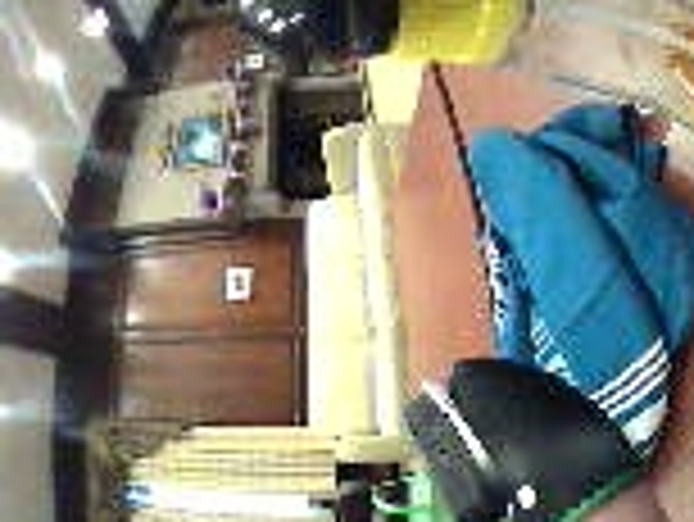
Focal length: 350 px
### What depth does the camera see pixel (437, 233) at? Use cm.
Roughly 64.2 centimeters.

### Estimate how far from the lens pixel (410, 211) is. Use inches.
Its depth is about 33.1 inches.

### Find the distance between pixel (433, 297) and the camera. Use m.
About 0.710 meters from the camera.

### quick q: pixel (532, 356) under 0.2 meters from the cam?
No

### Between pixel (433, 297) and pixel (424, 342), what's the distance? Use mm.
Approximately 156 millimeters.

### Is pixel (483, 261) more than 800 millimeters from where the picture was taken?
No

